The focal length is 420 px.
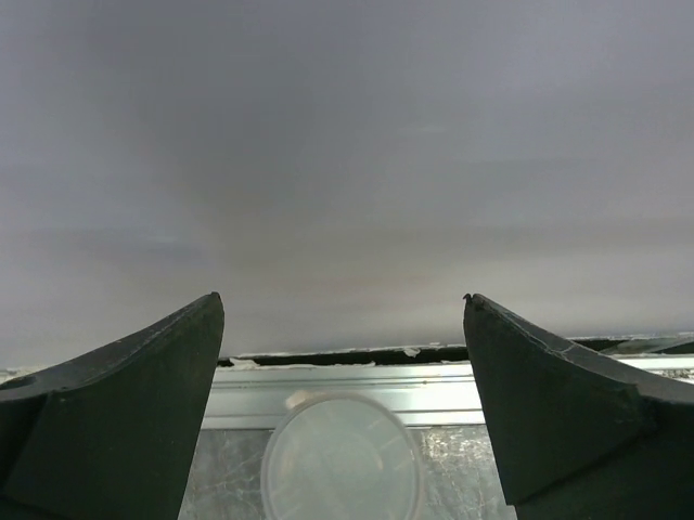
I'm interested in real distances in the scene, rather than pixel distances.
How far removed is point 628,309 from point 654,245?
0.080 meters

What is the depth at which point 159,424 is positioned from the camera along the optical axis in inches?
3.92

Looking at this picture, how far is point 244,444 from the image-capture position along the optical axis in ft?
1.013

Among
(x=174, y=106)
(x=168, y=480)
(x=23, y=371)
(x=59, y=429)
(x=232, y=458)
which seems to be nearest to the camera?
(x=59, y=429)

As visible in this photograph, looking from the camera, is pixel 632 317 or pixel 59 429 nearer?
pixel 59 429

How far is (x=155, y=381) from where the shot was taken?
97mm

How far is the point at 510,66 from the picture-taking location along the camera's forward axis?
0.200 metres

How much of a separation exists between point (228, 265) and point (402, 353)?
18.0 centimetres

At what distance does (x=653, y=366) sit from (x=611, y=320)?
5.6 centimetres

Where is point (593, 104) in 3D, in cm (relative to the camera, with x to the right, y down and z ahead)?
(12.6, -8.0, 21.4)

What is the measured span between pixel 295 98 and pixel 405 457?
6.78 inches

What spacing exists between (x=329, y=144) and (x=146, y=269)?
0.533 ft

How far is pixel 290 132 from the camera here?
222 millimetres

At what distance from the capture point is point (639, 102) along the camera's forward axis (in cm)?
21.4

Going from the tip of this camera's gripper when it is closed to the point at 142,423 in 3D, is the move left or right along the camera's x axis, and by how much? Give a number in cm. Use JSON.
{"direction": "left", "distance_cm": 4.3}

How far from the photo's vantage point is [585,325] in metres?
0.365

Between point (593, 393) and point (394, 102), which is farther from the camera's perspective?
point (394, 102)

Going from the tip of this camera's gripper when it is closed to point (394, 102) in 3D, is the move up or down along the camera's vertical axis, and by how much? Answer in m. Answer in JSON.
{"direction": "up", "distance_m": 0.097}

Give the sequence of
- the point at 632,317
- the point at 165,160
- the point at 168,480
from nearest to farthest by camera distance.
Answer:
the point at 168,480
the point at 165,160
the point at 632,317

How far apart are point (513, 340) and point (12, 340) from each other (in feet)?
1.377

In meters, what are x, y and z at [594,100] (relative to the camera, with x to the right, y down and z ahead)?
(0.126, -0.082, 0.212)

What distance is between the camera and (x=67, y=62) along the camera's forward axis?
0.194 meters

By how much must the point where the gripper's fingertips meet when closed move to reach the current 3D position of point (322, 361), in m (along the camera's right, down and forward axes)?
(-0.020, 0.073, 0.232)

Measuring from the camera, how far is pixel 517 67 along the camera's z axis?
20.0 cm

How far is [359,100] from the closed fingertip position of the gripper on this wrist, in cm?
11.5

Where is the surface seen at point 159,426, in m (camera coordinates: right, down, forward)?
(-0.044, 0.039, 0.100)

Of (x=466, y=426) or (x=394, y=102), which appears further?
(x=466, y=426)
